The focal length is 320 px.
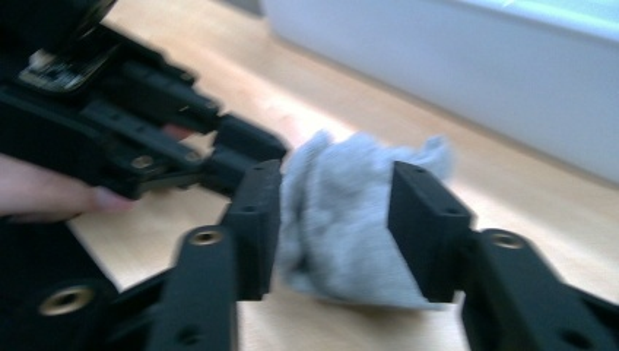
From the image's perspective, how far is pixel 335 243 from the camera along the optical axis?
0.413 feet

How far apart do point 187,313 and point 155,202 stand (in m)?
0.15

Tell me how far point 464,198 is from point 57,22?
19.9 cm

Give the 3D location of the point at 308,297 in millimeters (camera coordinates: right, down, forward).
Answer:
(0, 58, 149)

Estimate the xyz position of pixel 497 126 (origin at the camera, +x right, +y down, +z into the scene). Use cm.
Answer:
(11.1, -2.9, 18.6)

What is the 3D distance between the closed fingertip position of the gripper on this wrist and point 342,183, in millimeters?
16

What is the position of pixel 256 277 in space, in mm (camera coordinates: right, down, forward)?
(-12, 23, 72)

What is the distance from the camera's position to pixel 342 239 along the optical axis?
12.6 centimetres

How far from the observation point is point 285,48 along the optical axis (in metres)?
0.27

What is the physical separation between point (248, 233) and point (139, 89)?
4.78 inches

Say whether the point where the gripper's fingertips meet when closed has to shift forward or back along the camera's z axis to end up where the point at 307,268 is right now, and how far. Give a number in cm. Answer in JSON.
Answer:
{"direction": "forward", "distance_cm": 2.0}

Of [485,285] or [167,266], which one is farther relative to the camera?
[167,266]

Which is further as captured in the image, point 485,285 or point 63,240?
point 63,240

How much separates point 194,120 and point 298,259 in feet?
0.31

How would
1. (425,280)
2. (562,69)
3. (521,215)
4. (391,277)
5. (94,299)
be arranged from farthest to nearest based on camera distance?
(521,215) > (562,69) > (391,277) > (425,280) > (94,299)

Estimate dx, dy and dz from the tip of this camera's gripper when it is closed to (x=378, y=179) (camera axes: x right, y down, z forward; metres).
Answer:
(0.020, -0.005, 0.019)

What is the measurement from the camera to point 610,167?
15.9 centimetres

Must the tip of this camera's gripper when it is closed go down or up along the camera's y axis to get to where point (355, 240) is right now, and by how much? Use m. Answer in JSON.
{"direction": "down", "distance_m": 0.019}

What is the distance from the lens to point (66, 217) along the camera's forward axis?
0.592 ft

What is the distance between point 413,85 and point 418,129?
0.03 meters

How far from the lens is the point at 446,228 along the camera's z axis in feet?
0.24

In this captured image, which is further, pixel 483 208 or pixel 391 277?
pixel 483 208

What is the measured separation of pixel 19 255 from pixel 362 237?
185 millimetres

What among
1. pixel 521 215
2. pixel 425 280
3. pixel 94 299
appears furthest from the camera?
pixel 521 215

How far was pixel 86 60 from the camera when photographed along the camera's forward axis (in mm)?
136

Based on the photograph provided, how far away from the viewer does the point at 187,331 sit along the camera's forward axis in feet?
0.15

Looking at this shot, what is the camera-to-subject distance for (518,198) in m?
0.17
